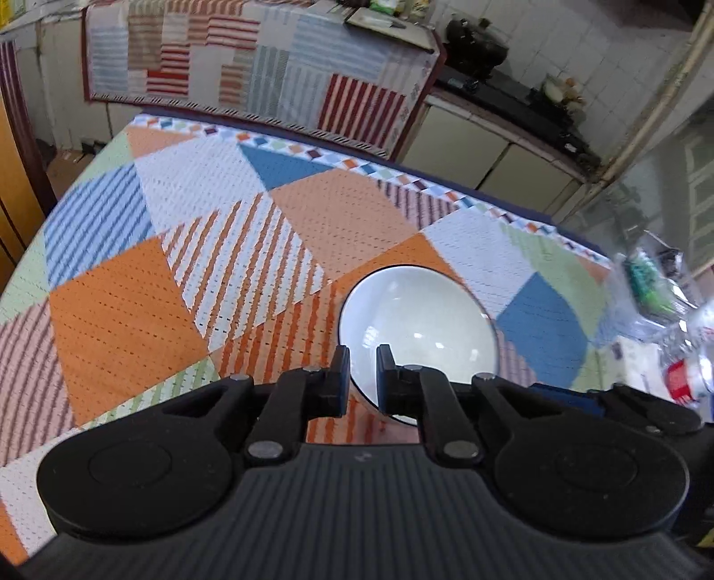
### I need to know: is the white bowl seen at 420,321 over 0.6 m from the camera? Yes or no?
No

### I need to know: is the cloth-draped counter seen at 268,67 over 0.5 m from the camera? Yes or no?
Yes

### I need to know: is the patchwork tablecloth seen at 134,304 over 0.3 m from the camera? Yes or no?
No

### I need to know: is the spot at pixel 483,155 over 0.8 m from the camera? Yes or no?
Yes

### I need to know: is the spot at pixel 264,90 over 0.5 m from the camera? Yes or no?
Yes

### I need to know: is the spot at pixel 599,136 over 0.6 m from the camera? Yes or no?
Yes

### The spot at pixel 83,292 closer than 0.1 m to the lens? Yes or no?
No

